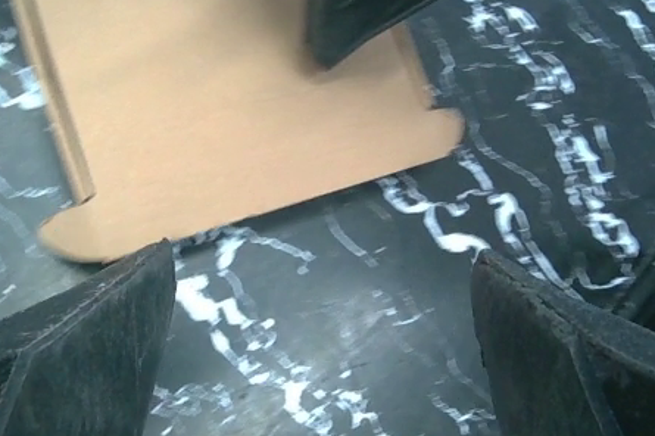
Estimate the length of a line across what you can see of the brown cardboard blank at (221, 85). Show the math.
Physical span ≈ 21.3 cm
Opposite edges: (49, 109), (417, 59)
Apparent span = √((417 - 49)² + (109 - 59)²) = 371 px
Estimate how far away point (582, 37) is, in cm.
44.7
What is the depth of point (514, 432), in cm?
11.7
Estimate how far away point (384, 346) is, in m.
0.329
